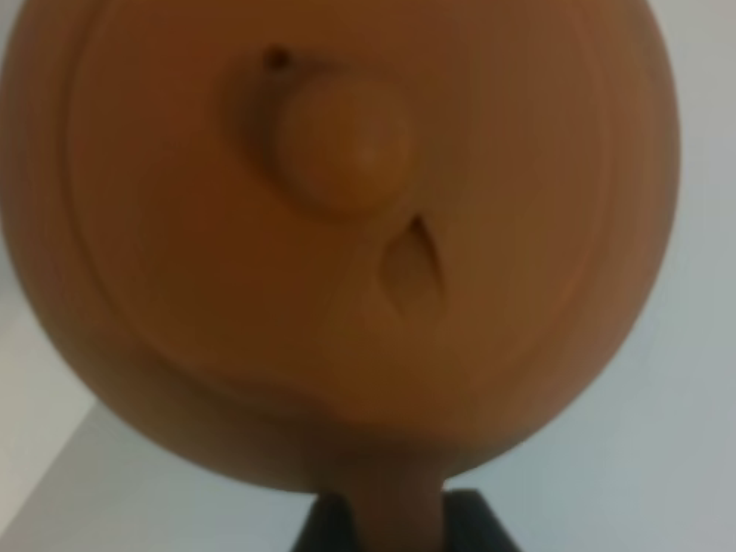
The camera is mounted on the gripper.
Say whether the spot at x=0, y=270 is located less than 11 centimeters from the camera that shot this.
no
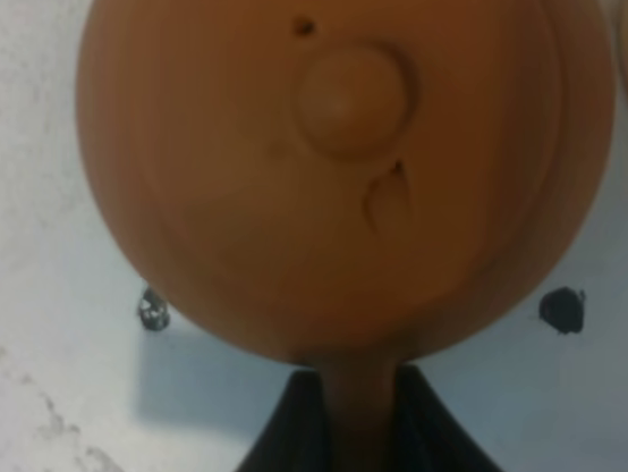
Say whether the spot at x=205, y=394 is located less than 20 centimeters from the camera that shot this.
yes
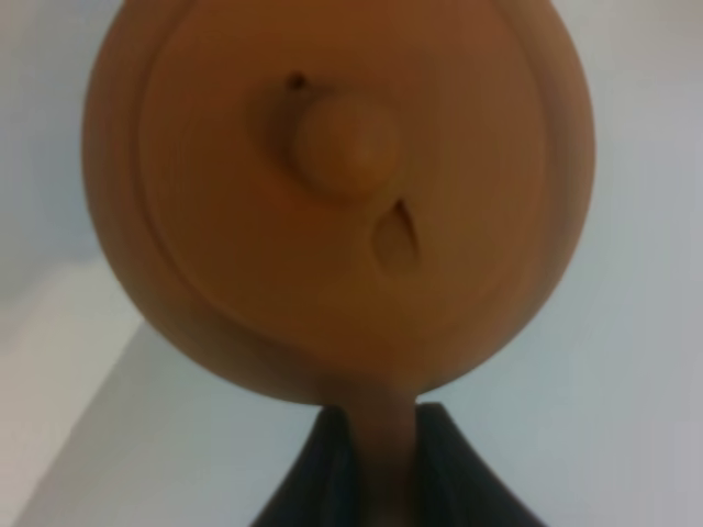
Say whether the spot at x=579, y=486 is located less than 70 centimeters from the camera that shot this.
yes
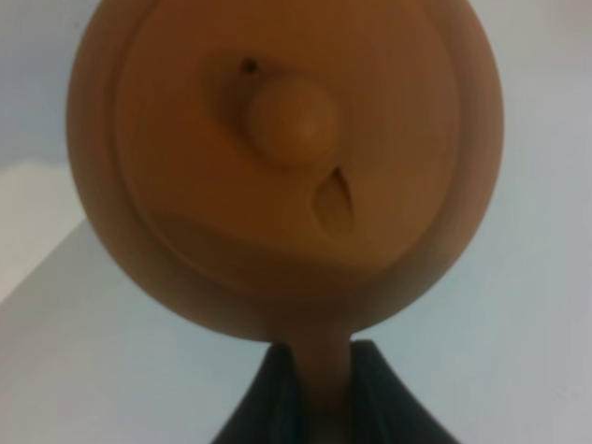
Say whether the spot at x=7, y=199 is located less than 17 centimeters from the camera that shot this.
no
